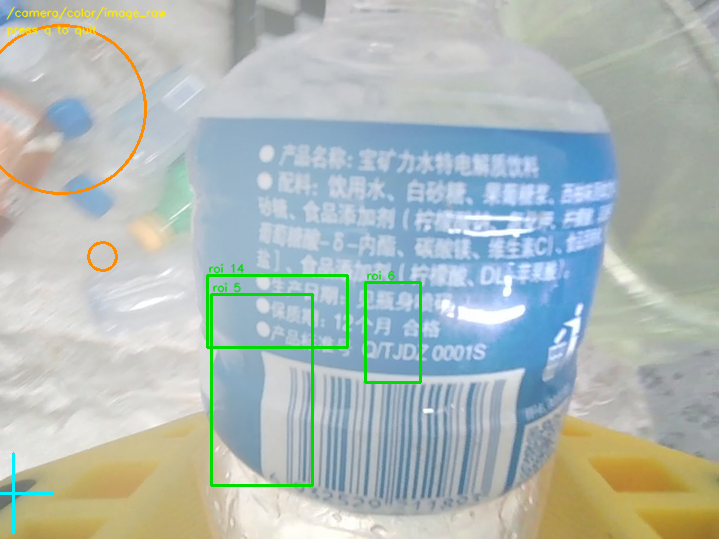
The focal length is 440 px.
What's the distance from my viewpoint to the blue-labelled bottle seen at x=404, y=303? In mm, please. Roughly 54 millimeters from the viewpoint.
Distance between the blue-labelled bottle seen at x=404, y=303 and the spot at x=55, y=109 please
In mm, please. It's about 383 millimeters.
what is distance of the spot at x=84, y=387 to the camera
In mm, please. That's 327 millimeters.
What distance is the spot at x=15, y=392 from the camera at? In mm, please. The camera is 307 millimeters from the spot at x=15, y=392.
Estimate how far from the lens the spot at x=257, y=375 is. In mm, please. I'd say 61 millimeters.
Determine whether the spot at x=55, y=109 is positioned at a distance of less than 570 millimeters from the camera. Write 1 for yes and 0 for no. 1
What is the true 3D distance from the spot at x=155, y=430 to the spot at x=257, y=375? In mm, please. Straight line: 35 millimeters.
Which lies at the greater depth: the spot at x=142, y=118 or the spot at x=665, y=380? Looks like the spot at x=665, y=380.
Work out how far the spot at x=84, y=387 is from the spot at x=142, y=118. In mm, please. Close to 210 millimeters.
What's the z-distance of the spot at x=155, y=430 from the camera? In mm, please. Roughly 81 millimeters.
